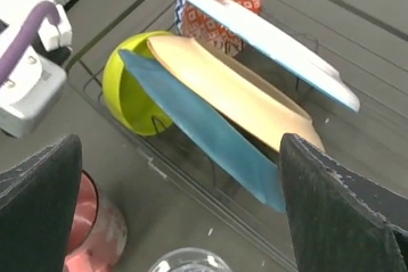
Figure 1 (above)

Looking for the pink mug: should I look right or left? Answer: left
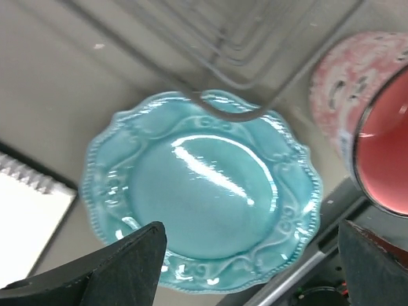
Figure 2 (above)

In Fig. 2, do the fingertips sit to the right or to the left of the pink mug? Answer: left
